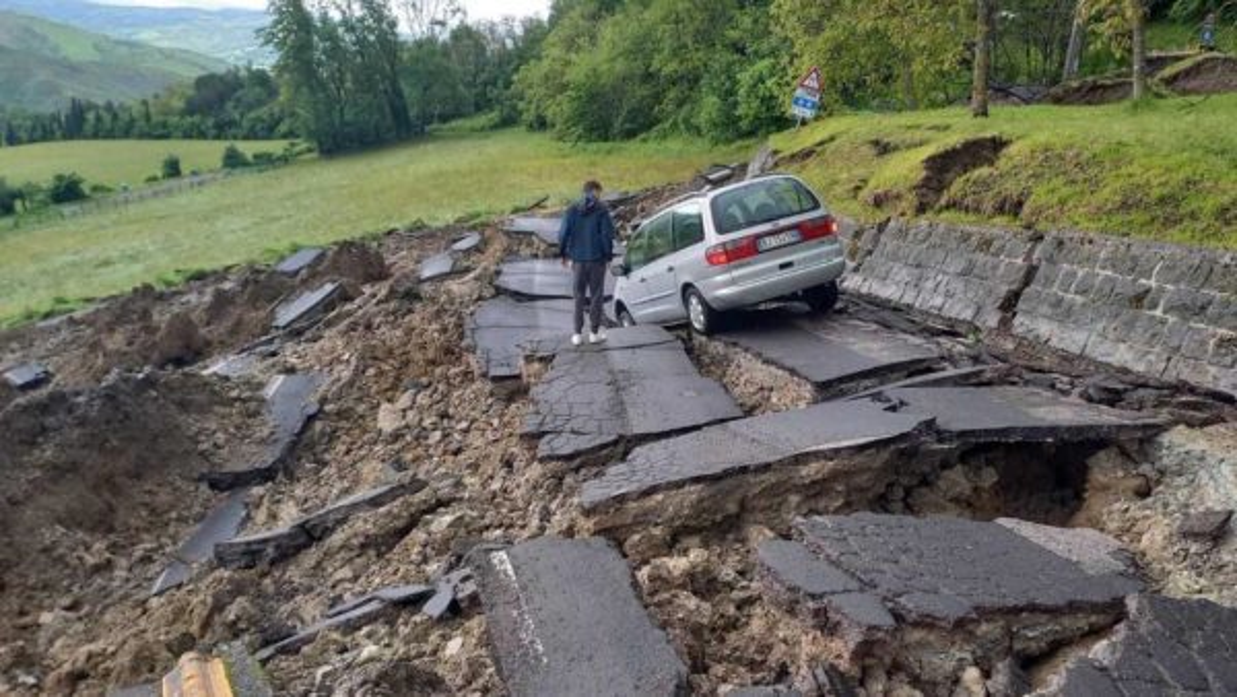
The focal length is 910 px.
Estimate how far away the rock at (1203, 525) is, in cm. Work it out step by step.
Edge pixels: (1178, 525), (1231, 524)
Real size ≈ 33.3 cm
Apparent size = √((1231 - 1178)² + (525 - 524)²) = 53 px
Distance = focal length · real size / apparent size = 910 · 33.3 / 53 = 571.8 cm
